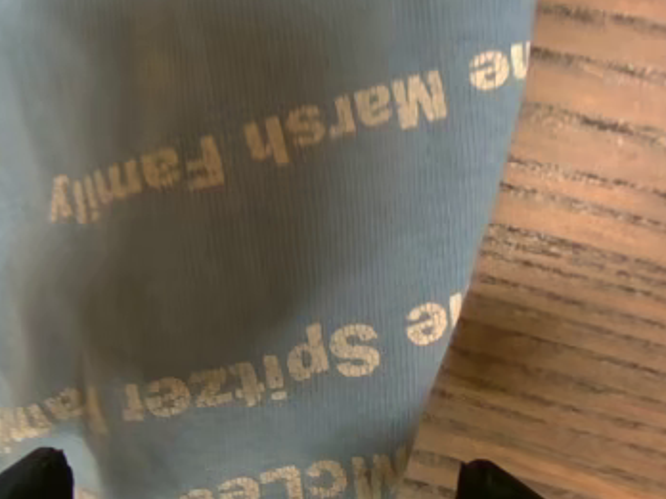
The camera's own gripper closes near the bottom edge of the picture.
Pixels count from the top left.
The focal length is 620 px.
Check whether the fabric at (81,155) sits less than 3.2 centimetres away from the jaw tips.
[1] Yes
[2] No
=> [2] No
